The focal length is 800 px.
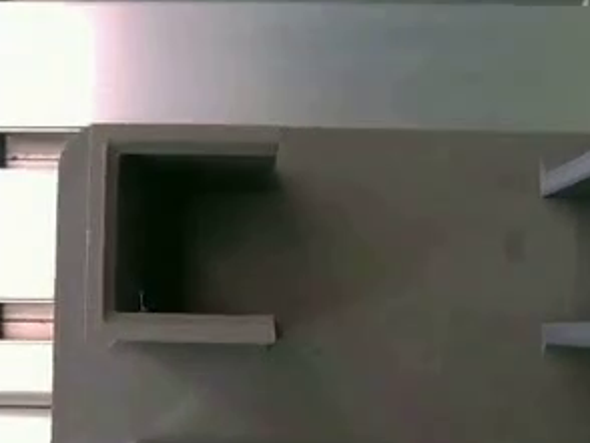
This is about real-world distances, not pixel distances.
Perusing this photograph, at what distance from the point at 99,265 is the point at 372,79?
0.08 m

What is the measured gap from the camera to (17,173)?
0.592 feet

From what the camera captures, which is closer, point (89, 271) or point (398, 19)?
point (89, 271)

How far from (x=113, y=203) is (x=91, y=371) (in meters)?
0.05

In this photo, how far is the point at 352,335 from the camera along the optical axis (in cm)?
17.5

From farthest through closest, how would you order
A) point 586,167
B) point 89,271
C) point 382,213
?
point 382,213 → point 586,167 → point 89,271

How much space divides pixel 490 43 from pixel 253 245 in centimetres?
7.3

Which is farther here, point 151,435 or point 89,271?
point 151,435

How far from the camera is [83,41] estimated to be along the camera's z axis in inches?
7.29

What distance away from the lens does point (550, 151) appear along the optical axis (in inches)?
7.26

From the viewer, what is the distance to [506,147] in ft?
0.60

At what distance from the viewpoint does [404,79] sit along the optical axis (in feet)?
0.62

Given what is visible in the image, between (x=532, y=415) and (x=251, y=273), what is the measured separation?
0.07 metres

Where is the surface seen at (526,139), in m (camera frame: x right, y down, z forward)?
(0.052, -0.018, 0.185)

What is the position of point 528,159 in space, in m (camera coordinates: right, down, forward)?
(0.052, -0.014, 0.183)

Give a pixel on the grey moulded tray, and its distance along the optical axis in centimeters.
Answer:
[528, 381], 17.7 centimeters

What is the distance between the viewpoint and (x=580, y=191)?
175mm

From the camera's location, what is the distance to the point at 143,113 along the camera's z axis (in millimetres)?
184
